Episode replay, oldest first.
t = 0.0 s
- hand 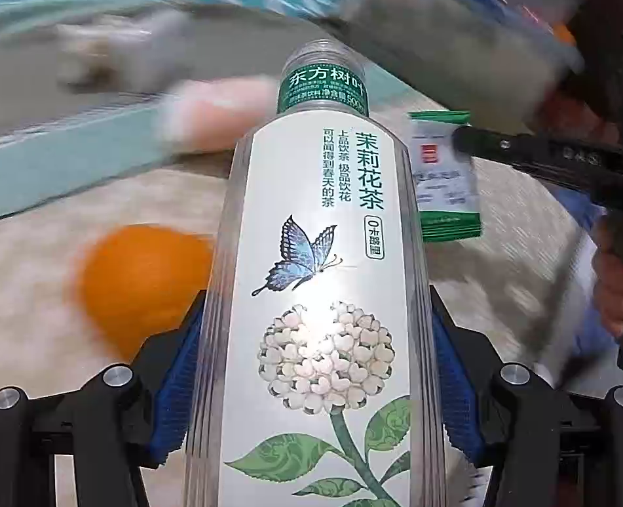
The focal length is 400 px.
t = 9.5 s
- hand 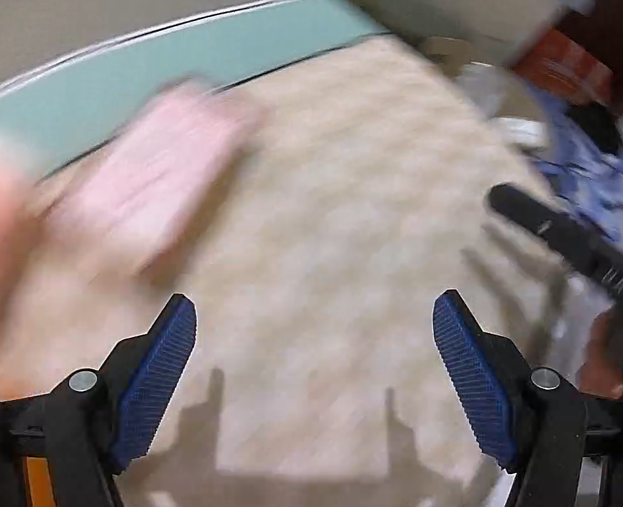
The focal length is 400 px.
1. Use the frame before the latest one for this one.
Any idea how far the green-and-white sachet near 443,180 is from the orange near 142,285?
roughly 20.2 cm
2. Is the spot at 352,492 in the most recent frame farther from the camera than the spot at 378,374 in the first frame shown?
yes
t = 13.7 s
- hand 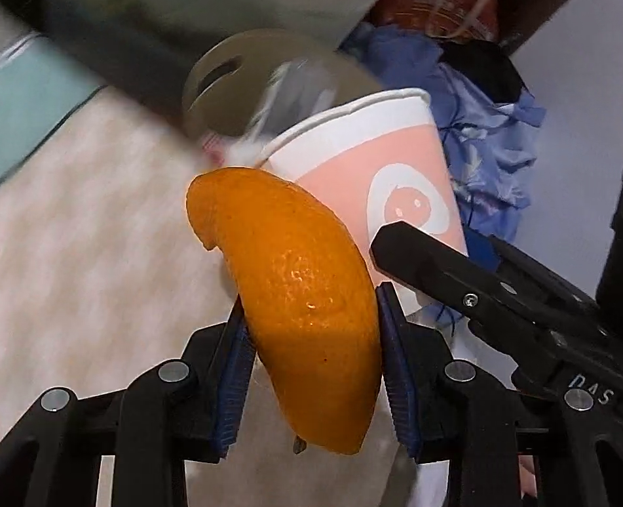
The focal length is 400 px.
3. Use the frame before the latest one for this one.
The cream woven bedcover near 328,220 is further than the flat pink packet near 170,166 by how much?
roughly 5.3 cm
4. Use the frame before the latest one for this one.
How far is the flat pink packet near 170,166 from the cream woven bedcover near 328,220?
roughly 9.7 cm
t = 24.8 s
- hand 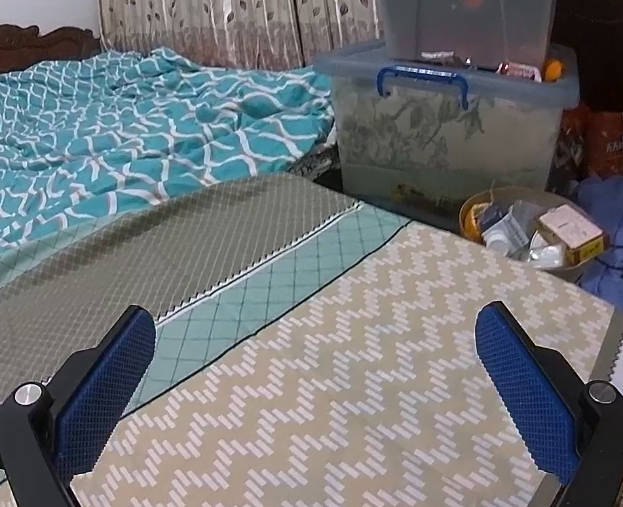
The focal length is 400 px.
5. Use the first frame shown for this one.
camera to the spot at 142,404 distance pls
roughly 7.8 cm
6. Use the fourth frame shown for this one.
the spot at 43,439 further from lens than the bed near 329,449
no
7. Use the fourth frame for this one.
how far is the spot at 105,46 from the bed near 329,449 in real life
roughly 259.9 cm
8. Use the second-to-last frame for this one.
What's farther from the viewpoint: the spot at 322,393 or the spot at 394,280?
the spot at 394,280
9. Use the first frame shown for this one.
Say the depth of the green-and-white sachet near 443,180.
roughly 26.4 cm
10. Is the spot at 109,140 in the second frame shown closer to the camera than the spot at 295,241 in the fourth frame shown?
yes
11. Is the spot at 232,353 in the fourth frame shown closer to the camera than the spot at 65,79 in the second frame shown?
no
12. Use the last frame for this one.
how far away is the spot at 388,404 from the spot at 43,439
roughly 27.5 cm
